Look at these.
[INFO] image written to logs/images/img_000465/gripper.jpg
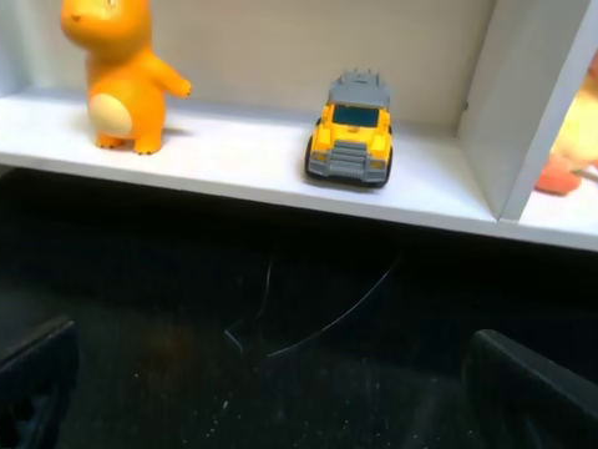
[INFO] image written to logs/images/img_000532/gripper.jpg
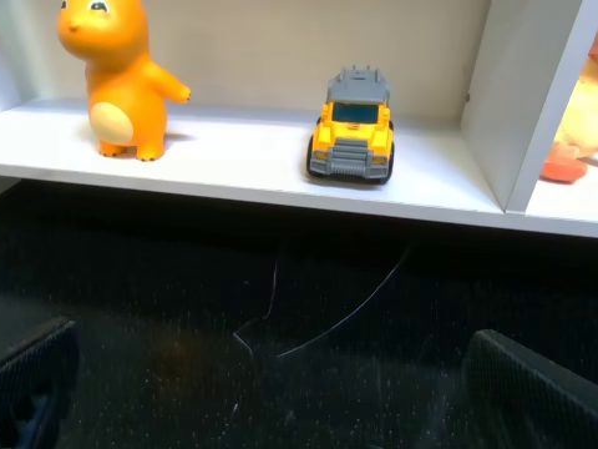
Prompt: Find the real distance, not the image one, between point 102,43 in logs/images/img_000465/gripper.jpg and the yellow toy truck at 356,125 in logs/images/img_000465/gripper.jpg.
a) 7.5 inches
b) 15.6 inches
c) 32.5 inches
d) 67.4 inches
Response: a) 7.5 inches

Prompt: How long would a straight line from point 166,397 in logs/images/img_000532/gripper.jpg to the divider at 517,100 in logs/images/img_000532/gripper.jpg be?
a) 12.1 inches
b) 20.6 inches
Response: a) 12.1 inches

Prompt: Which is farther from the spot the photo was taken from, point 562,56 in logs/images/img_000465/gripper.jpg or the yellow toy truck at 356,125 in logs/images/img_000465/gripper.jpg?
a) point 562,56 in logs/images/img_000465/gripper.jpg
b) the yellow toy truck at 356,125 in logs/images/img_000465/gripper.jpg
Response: b) the yellow toy truck at 356,125 in logs/images/img_000465/gripper.jpg

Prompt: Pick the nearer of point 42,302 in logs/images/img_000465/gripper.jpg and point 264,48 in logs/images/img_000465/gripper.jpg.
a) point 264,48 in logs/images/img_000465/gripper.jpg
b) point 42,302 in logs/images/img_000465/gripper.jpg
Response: b) point 42,302 in logs/images/img_000465/gripper.jpg

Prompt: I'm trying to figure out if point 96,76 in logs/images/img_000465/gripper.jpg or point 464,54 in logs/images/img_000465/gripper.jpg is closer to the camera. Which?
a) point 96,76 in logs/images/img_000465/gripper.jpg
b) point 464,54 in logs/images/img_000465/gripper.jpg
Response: a) point 96,76 in logs/images/img_000465/gripper.jpg

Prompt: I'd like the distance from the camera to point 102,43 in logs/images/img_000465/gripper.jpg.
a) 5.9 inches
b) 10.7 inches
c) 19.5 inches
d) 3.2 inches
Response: b) 10.7 inches

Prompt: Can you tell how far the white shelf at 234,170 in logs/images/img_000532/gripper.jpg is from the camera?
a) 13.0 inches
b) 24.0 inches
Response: a) 13.0 inches

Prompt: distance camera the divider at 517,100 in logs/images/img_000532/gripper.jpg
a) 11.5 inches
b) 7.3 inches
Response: a) 11.5 inches

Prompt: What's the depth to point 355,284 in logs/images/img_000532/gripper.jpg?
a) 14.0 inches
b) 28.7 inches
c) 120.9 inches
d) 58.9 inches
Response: a) 14.0 inches

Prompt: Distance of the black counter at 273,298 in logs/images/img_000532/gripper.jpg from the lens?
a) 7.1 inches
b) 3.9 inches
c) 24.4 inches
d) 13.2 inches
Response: d) 13.2 inches

